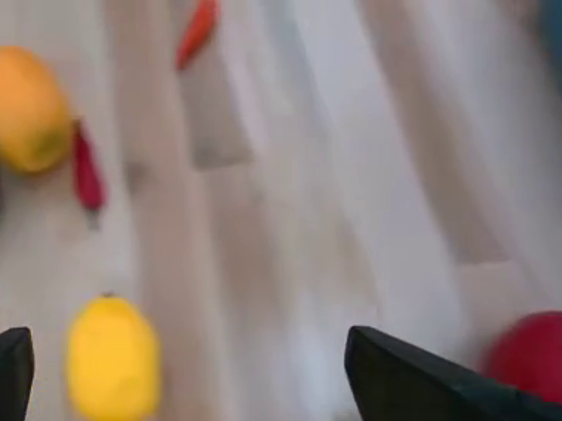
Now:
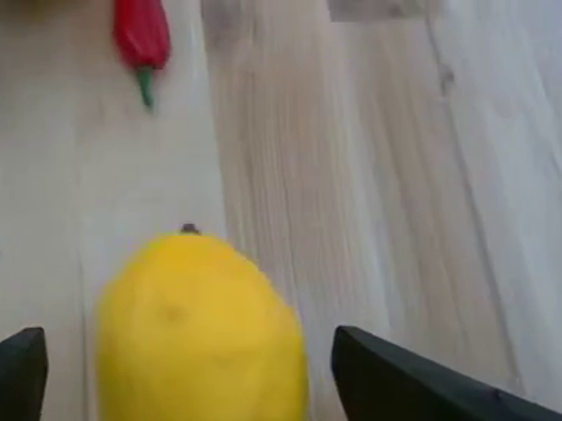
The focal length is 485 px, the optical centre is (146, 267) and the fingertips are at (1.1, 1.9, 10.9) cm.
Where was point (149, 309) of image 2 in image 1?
[85, 333]
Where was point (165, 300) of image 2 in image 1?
[89, 333]
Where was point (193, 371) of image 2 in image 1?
[101, 363]
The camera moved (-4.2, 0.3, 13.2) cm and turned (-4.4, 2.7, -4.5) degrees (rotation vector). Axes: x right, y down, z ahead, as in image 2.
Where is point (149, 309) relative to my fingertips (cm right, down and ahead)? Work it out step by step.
In image 1: (85, 333)
Lens distortion: small
Corrected for the turn = (85, 333) rotated by (4.4, -2.7, 4.5) degrees = (59, 290)
Shift in x = 59 - 149 = -90 px
Pixels from centre = 59 - 146 = -87 px
Depth = (focal length · move right - pixels from centre · move ahead) / shift = (485 · (-4.2) - (-87) · 13.2) / (-90) = (-2037 - (-1148.4)) / (-90) = -888.6 / (-90) = 9.9 cm
Right of the camera = (x - centre x) · depth / focal length = (149 - 146) · 9.9 / 485 = 0.1 cm
Down from the camera = (y - centre y) · depth / focal length = (309 - 267) · 9.9 / 485 = 0.9 cm
From the fingertips = (right, down, depth) - fingertips = (0.1, 0.9, 9.9) - (1.1, 1.9, 10.9) = (-1.0, -1.0, -1.0) cm
Would the fingertips close on that exact spot? maybe
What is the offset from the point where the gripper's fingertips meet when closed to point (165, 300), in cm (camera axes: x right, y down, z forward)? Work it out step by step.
In image 1: (89, 333)
Lens distortion: small
Corrected for the turn = (89, 333) rotated by (4.4, -2.7, 4.5) degrees = (63, 290)
Shift in x = 63 - 165 = -102 px
Pixels from centre = 63 - 146 = -83 px
Depth = (focal length · move right - pixels from centre · move ahead) / shift = (485 · (-4.2) - (-83) · 13.2) / (-102) = (-2037 - (-1095.6)) / (-102) = -941.4 / (-102) = 9.2 cm
Right of the camera = (x - centre x) · depth / focal length = (165 - 146) · 9.2 / 485 = 0.4 cm
Down from the camera = (y - centre y) · depth / focal length = (300 - 267) · 9.2 / 485 = 0.6 cm
From the fingertips = (right, down, depth) - fingertips = (0.4, 0.6, 9.2) - (1.1, 1.9, 10.9) = (-0.7, -1.3, -1.7) cm
Would the fingertips close on that exact spot? maybe
